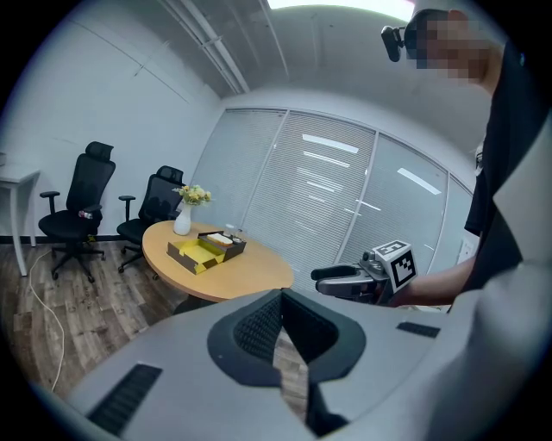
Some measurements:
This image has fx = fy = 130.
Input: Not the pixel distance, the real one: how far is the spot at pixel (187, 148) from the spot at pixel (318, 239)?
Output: 2.18 m or so.
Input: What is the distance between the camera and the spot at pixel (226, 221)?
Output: I'd say 1.57 m.
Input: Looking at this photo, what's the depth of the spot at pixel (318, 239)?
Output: It's about 1.26 m away.
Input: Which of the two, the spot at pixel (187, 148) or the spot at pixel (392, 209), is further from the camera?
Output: the spot at pixel (187, 148)
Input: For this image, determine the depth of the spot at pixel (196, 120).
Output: Roughly 1.47 m from the viewpoint.
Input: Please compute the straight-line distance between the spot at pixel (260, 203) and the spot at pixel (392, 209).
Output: I get 1.40 m.
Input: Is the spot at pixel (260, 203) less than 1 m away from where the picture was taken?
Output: no
